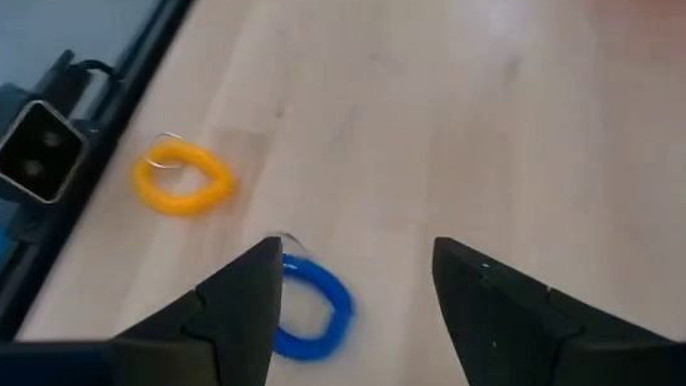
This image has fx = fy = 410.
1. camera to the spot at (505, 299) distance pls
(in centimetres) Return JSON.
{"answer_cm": 7.5}
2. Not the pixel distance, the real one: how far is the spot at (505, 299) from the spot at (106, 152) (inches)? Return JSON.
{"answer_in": 9.7}
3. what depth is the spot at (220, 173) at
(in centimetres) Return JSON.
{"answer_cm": 23.0}
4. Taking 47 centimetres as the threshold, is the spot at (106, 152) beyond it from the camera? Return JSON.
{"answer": false}
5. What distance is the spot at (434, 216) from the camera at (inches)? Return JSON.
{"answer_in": 8.8}
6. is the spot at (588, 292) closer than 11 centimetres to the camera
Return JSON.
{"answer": false}
